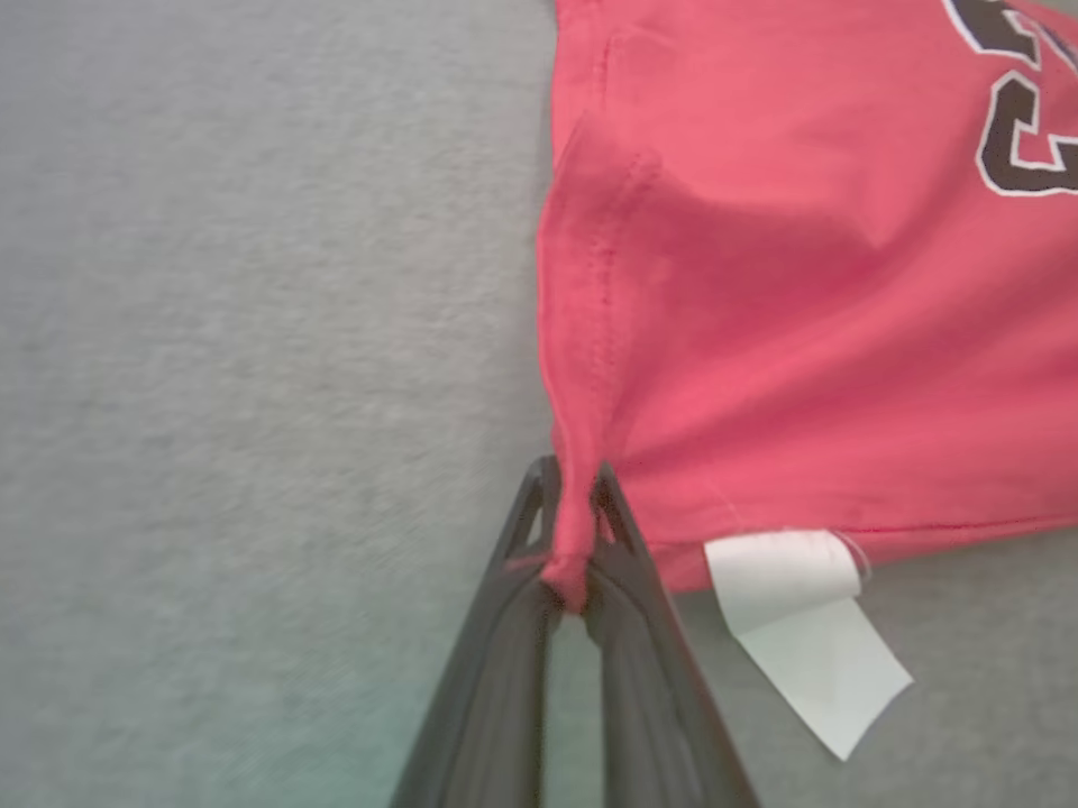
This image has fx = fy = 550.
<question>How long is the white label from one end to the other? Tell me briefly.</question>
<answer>Approximately 5.2 centimeters.</answer>
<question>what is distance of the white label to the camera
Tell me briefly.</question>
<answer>About 12.7 centimeters from the camera.</answer>
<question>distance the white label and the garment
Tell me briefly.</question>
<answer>Around 7.3 centimeters.</answer>
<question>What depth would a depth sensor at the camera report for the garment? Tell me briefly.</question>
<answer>Maybe 13.9 centimeters.</answer>
